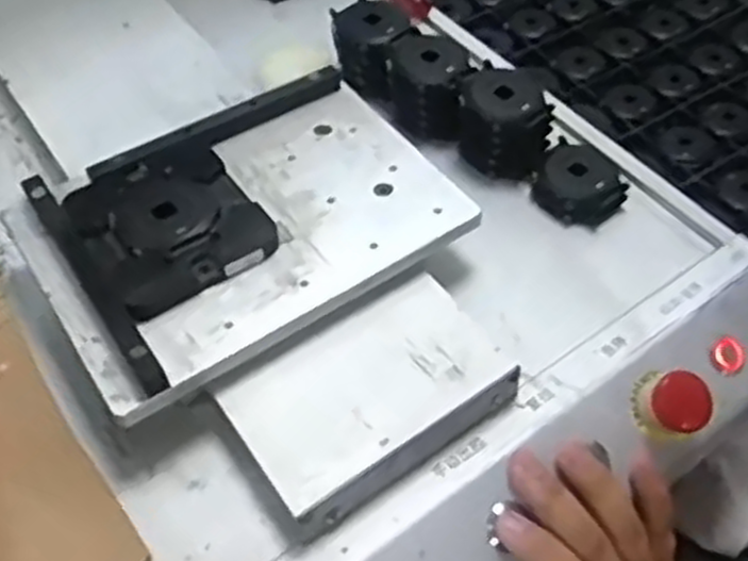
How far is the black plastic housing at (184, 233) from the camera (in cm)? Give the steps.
Edges: (105, 284), (260, 204)
Physical span ~ 8.6 cm
Span in the image = sqrt((260 - 105)**2 + (284 - 204)**2) = 174 px
Focal length ~ 850 px
Distance = focal length * physical span / span in the image = 850 * 8.6 / 174 = 42.0 cm
